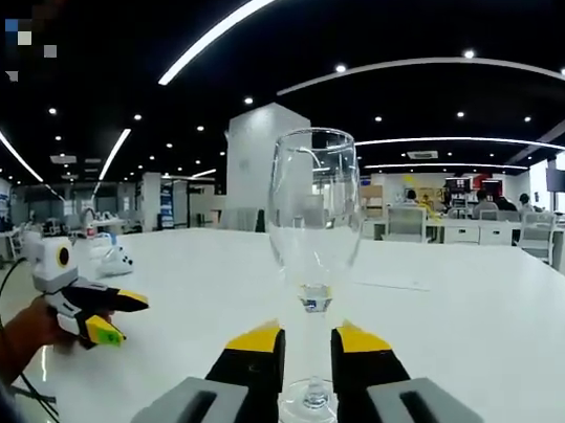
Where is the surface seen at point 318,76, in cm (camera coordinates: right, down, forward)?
(44.5, -188.5, 265.7)

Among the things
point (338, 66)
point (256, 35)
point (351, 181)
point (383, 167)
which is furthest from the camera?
point (383, 167)

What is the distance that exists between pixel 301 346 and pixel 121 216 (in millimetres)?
6706

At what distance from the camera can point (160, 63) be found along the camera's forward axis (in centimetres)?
205.3

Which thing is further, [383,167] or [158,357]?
[383,167]

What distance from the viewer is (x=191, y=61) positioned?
192.4 cm

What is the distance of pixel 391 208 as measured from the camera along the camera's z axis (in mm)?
1976

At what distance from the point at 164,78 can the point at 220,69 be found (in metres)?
0.776

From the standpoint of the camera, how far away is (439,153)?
4.256 m

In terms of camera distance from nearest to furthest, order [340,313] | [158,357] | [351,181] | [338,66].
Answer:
[351,181] < [158,357] < [340,313] < [338,66]

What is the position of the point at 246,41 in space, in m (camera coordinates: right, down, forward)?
(-0.469, -1.964, 1.987)

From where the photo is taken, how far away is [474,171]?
3.798 m

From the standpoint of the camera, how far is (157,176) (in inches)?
217.40

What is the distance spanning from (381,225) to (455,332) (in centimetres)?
212.4

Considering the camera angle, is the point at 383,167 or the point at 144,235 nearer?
the point at 144,235

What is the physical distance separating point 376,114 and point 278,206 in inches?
171.26

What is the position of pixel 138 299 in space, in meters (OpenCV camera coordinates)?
(-0.196, 0.114, 0.236)

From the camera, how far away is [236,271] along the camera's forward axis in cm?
57.7

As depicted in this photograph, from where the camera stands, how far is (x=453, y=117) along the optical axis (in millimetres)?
3018

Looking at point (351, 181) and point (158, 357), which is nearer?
point (351, 181)

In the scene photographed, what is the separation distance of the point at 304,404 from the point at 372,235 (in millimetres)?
2206

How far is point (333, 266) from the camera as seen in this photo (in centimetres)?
10.6
